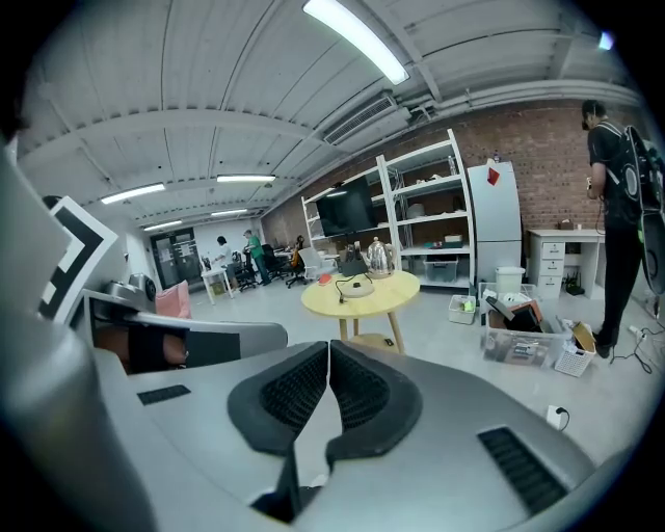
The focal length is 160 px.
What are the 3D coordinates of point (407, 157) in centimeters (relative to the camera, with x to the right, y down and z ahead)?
(100.2, -133.9, 167.9)

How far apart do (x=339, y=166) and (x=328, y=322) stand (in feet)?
10.595

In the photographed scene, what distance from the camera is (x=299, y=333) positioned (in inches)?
66.74

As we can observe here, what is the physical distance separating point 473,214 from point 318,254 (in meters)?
2.636

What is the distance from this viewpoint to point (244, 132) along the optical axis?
1.859 meters

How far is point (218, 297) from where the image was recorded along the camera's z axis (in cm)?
367.8

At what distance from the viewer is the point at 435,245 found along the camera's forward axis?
1891mm

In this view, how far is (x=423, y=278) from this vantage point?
204.5 cm

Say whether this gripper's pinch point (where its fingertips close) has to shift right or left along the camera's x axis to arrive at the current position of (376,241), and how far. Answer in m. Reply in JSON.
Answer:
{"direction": "right", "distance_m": 0.272}

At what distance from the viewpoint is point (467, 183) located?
1.341 metres

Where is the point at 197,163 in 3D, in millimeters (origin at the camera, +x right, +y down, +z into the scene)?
(-2478, -1843, 2137)

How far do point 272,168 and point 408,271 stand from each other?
3692mm

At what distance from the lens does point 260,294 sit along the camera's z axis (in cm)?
343.3

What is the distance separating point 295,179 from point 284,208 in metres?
1.270

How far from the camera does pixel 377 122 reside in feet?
5.989

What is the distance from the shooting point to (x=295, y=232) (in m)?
5.045

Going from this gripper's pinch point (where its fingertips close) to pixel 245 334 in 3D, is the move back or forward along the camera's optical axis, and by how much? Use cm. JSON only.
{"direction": "back", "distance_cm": 1.9}

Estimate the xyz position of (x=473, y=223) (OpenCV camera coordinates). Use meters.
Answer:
(1.636, -0.430, 1.397)

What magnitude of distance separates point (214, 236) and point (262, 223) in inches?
80.61

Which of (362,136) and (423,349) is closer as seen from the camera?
(423,349)

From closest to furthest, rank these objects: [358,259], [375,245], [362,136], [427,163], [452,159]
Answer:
[375,245]
[358,259]
[452,159]
[427,163]
[362,136]

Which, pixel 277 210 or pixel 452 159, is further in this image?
pixel 277 210

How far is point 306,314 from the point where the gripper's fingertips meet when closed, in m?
2.172

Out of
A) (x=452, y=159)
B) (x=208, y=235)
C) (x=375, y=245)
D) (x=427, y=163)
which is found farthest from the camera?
(x=208, y=235)

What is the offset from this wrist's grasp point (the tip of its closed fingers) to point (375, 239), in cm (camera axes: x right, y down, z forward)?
(26.7, -17.9, 76.1)

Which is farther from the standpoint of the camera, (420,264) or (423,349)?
(420,264)

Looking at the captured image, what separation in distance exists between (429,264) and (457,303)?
1.914ft
